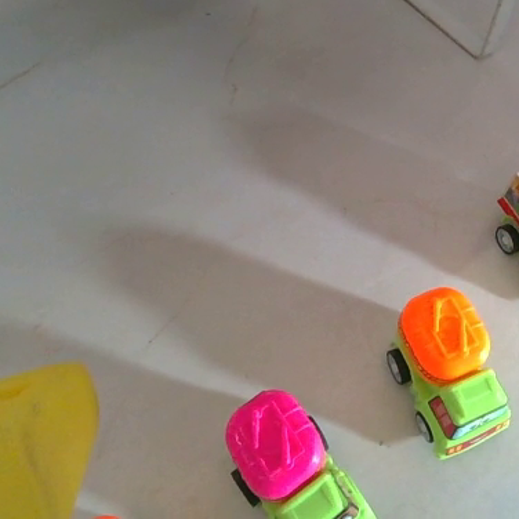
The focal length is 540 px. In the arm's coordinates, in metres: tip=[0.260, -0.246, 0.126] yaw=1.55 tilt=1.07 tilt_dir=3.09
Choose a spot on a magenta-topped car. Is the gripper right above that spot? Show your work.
Magenta-topped car: pixel (287, 474)
Where the gripper would land: (317, 464)
Error right in the picture: about -0.009 m
Error up in the picture: about -0.002 m
Picture right, in the arm's axes = (cos(yaw), sin(yaw)) = (cos(1.55), sin(1.55)) = (0.021, 1.000)
Picture up, in the arm's axes = (-sin(yaw), cos(yaw)) = (-1.000, 0.021)
Move = error right * picture right + error up * picture up = -0.009 * (0.021, 1.000) + (-0.002) * (-1.000, 0.021) = (0.002, -0.009) m
Target = tip + move = (0.260, -0.246) + (0.002, -0.009) = (0.262, -0.255) m
Distance to move = sqrt(0.002^2 + (-0.009)^2) = 0.009 m
Lined up (within 0.02 m)? 0.009 < 0.02, so yes
